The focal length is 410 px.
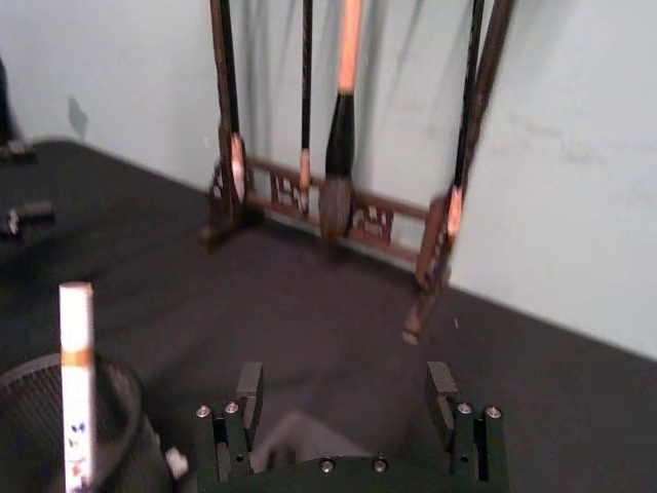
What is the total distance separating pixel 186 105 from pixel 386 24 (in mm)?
309

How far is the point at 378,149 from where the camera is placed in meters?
0.410

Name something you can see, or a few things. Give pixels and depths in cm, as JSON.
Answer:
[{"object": "pen holder", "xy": [31, 412], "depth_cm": 21.9}]

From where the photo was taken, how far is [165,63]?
530 mm

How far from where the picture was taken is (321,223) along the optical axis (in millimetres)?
385

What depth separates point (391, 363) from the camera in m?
0.346

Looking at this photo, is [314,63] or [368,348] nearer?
[368,348]

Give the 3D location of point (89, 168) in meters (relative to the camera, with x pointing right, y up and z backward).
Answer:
(-0.379, 0.125, -0.644)

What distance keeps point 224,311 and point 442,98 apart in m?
0.281

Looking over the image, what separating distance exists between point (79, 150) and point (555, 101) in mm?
728

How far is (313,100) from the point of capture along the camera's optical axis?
42.7cm

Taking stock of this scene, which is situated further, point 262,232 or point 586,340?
point 262,232

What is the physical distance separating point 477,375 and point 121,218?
0.458m

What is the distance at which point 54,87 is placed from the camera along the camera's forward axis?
2.327ft

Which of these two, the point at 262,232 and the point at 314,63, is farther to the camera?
the point at 262,232

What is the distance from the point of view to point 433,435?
0.292 m

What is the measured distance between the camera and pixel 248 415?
0.139 m

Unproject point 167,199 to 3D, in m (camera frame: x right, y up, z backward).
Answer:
(-0.222, 0.066, -0.567)
